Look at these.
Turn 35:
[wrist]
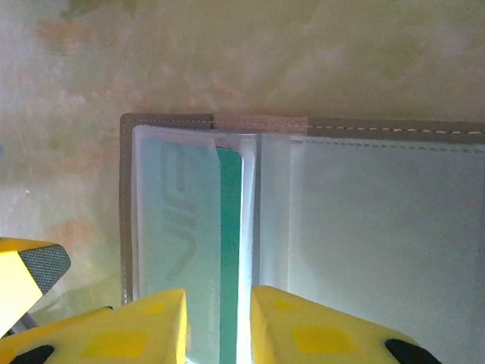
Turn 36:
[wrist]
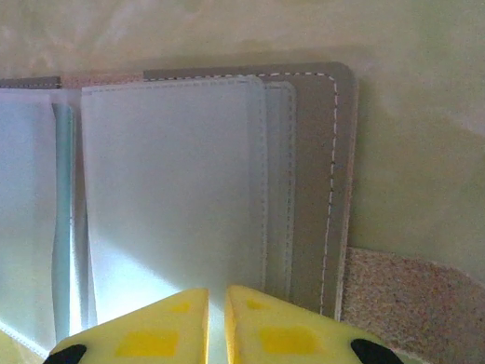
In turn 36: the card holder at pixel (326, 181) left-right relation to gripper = Right.
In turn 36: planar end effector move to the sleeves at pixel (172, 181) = 12 mm to the left / 27 mm up.
